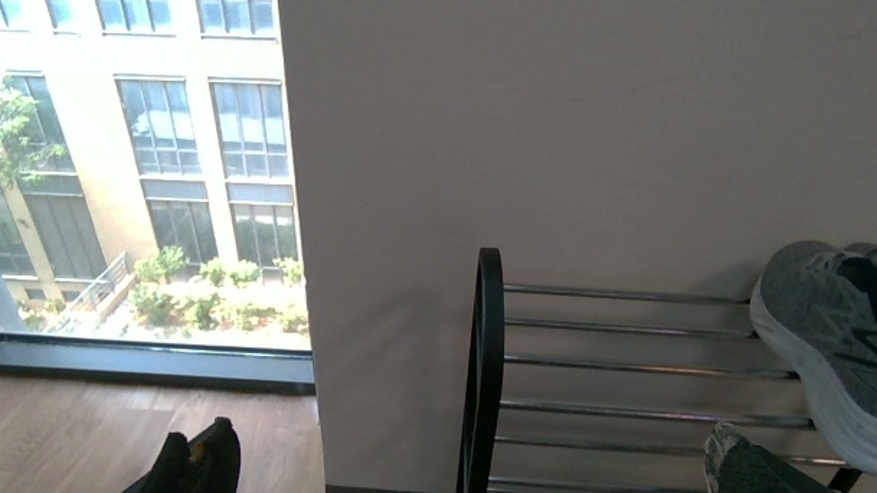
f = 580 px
Prompt: Are the gripper fingertips closer than 60 centimetres to the grey knit sneaker @ column 814, row 296? Reply YES or NO.
Response: YES.

